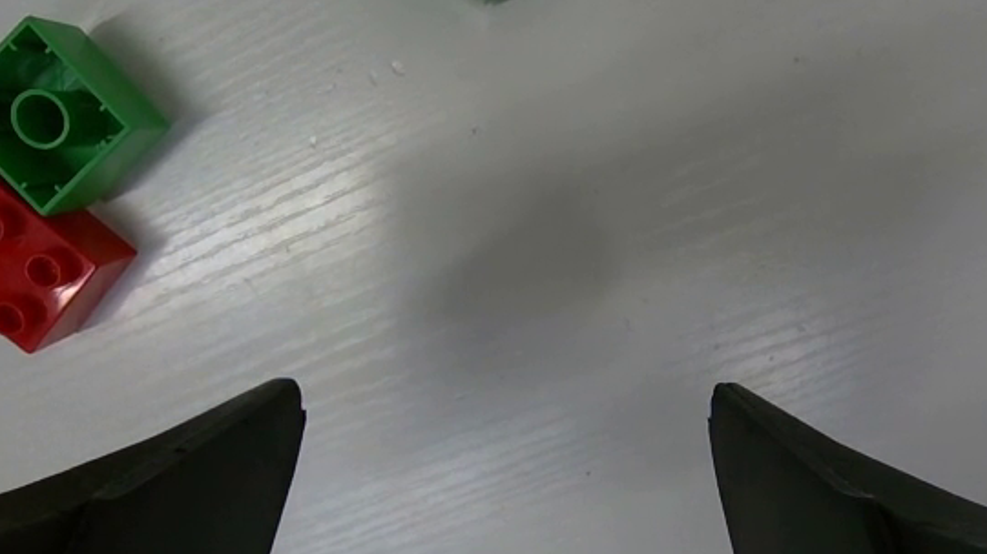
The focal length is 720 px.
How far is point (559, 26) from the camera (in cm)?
17.7
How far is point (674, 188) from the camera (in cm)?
18.7
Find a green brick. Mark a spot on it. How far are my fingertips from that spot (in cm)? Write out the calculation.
Where the fingertips would meet: at (502, 400), depth ≈ 14.9 cm
Green brick: at (50, 112), depth ≈ 16.8 cm
Forward = object depth − fingertip depth = 16.8 − 14.9 = 1.9 cm
Right of the fingertips ≈ -10.8 cm
Down from the fingertips ≈ -6.6 cm
Total distance = √(forward² + right² + down²) = √(1.9² + (-10.8)² + (-6.6)²) = 12.8 cm
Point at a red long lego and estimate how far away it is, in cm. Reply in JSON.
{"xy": [30, 272], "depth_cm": 17.0}
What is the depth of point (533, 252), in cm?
19.1
